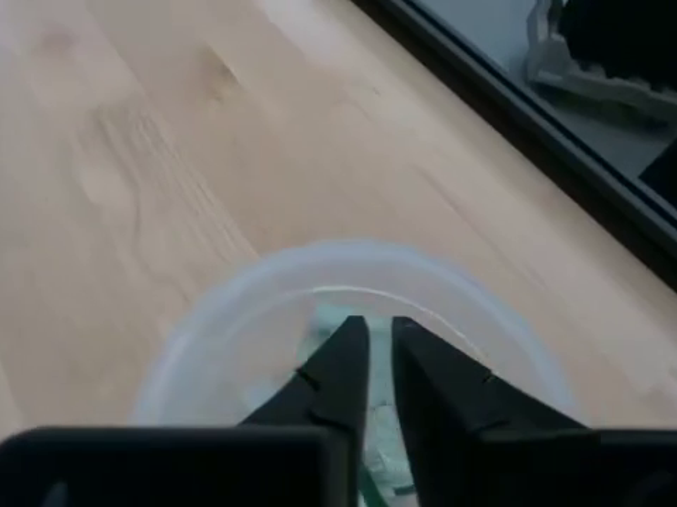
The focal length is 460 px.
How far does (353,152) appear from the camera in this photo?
9.05 inches

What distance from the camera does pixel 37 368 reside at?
0.484 ft

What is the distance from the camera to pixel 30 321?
0.155 metres

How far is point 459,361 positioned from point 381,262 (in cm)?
5.3

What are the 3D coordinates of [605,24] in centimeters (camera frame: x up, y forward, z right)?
(86.5, 174.3, 100.9)

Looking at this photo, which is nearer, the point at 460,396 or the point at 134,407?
the point at 460,396

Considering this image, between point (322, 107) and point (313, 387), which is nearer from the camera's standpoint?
point (313, 387)

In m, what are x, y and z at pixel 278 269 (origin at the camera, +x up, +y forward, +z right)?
(-0.004, 0.124, -0.016)

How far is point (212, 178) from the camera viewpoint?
0.205 m

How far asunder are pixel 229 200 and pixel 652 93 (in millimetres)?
2000

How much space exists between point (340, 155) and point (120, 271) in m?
0.114

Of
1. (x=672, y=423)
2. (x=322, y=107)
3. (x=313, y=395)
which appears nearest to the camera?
(x=313, y=395)

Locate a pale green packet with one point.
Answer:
[323,334]

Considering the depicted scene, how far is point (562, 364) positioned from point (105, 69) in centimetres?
25.6

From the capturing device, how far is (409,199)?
219mm

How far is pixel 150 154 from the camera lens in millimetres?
206

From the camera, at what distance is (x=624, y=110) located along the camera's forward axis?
1.787 metres

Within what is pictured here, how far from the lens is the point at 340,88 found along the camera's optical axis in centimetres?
25.7
